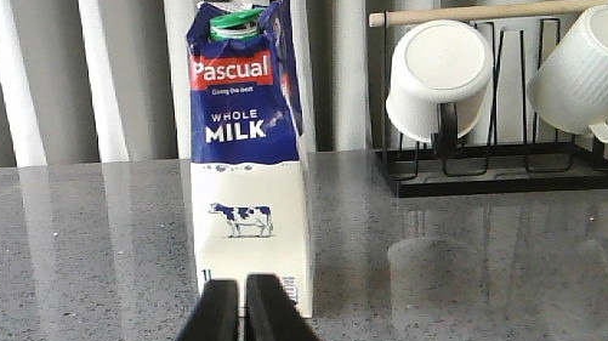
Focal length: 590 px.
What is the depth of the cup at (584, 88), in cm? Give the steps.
Real span: about 11.6 cm
Edges: (584, 11), (584, 134)
Apparent span = 134 - 11 = 123 px
Distance from the camera = focal length * real span / apparent span = 590 * 11.6 / 123 = 55.6 cm
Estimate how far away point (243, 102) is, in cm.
35.3
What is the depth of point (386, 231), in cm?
51.5
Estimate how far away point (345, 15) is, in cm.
73.7
